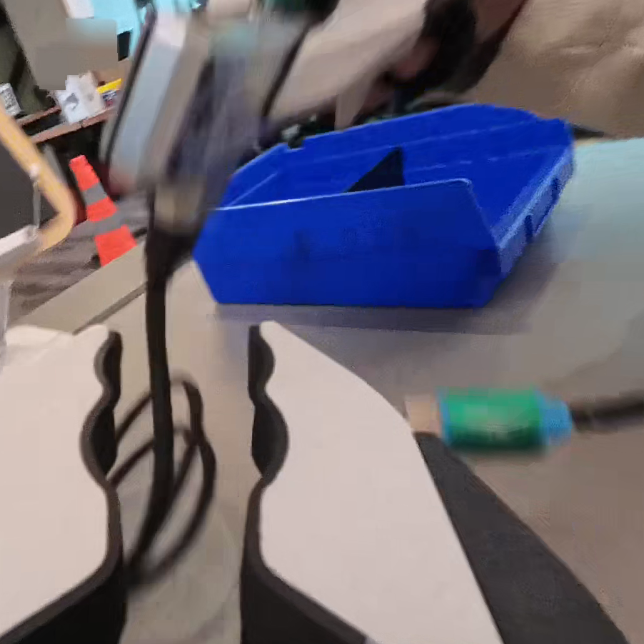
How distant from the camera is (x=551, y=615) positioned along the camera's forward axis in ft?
0.232

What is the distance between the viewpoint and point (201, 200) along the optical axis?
179 mm

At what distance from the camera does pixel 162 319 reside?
19.7 cm

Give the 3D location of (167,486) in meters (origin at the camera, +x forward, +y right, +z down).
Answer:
(0.227, -0.066, 0.069)

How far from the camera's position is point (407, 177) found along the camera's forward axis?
0.643m

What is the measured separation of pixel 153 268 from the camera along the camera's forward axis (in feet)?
0.611

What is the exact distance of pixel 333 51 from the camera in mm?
190

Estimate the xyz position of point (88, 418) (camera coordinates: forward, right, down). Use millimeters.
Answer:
(89, -39, 16)

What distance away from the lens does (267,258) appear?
52.0 cm

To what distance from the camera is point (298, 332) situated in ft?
1.642

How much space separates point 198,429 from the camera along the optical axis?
396mm
